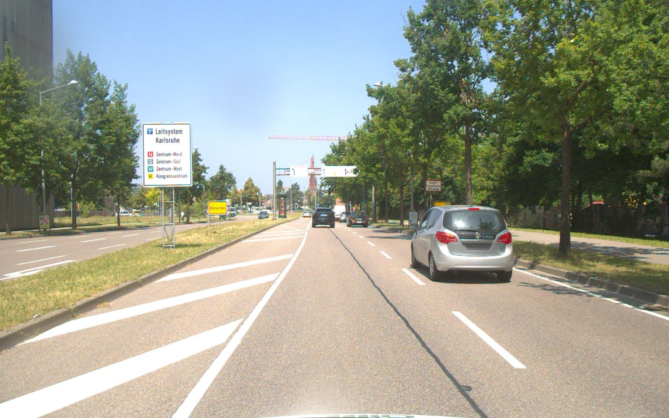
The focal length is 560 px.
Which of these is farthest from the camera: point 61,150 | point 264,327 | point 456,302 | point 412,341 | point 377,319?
point 61,150

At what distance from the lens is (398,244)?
918 inches

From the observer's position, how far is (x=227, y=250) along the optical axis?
64.2 feet

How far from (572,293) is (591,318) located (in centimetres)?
244

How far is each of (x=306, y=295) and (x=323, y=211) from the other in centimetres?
3634

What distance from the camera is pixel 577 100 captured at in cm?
1483

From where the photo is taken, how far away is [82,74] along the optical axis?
43440mm

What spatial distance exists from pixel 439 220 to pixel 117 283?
240 inches

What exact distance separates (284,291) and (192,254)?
6.31 m

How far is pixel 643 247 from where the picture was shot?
18.3 meters

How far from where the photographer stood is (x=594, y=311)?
8.36m

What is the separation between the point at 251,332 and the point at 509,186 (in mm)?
39843

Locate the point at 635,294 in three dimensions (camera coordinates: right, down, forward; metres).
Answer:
(5.28, 1.51, 10.06)

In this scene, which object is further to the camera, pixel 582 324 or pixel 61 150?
pixel 61 150

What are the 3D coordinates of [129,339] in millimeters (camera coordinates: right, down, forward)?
(-2408, 1454, 6434)

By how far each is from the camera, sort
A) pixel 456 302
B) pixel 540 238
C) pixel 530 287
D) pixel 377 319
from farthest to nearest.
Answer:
pixel 540 238 > pixel 530 287 > pixel 456 302 > pixel 377 319

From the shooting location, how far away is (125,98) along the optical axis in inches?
1891

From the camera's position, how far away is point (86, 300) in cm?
816

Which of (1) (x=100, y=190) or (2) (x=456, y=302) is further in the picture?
(1) (x=100, y=190)

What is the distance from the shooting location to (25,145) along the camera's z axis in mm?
36103

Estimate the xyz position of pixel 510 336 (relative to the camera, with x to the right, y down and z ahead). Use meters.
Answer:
(2.05, 1.49, 6.74)

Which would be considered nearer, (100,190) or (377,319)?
(377,319)

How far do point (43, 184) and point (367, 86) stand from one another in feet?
105
